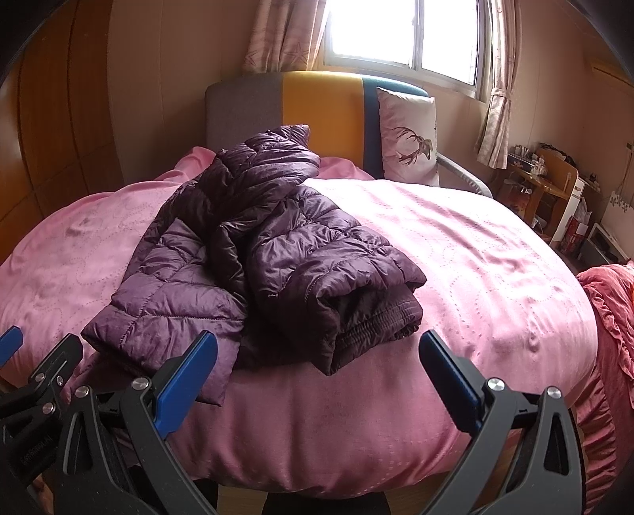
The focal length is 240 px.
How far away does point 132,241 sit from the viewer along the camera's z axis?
1.196 feet

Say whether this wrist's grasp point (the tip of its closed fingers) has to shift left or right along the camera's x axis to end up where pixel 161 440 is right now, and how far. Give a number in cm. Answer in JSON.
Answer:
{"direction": "left", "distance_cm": 4.2}

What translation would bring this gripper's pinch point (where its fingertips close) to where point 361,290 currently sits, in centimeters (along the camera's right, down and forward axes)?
(3.6, -1.5, 6.9)

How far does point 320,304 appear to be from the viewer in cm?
16.8

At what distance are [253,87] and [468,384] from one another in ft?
4.27

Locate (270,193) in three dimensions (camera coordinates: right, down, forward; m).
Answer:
(-0.053, -0.083, 0.272)

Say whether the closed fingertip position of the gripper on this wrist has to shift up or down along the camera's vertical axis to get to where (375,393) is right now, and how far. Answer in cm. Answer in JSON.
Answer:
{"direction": "down", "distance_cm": 7.8}

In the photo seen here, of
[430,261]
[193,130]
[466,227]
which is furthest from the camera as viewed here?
[193,130]

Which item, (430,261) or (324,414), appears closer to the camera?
(324,414)

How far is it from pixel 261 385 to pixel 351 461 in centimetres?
10.3

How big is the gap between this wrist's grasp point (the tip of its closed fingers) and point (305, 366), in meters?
0.09

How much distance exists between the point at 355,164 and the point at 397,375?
1.10 meters

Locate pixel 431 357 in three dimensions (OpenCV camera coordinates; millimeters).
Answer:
(52, 42, 96)

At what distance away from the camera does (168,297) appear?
18.2 cm

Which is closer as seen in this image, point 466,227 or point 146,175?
point 466,227

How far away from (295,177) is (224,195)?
0.10 m

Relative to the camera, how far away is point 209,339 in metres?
0.11

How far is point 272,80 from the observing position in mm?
925

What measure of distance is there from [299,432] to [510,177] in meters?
2.12

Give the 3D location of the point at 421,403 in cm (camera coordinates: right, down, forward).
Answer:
(9.5, 12.7, 18.2)

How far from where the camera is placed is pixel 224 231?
24.9 cm

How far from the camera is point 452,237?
394 mm

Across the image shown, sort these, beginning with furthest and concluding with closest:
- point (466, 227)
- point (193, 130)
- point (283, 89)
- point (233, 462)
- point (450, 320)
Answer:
point (193, 130), point (283, 89), point (466, 227), point (450, 320), point (233, 462)

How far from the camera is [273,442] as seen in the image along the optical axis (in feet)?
0.52

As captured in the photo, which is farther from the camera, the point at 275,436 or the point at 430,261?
the point at 430,261

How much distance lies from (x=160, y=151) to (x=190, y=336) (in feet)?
5.31

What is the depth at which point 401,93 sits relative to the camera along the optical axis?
0.92 metres
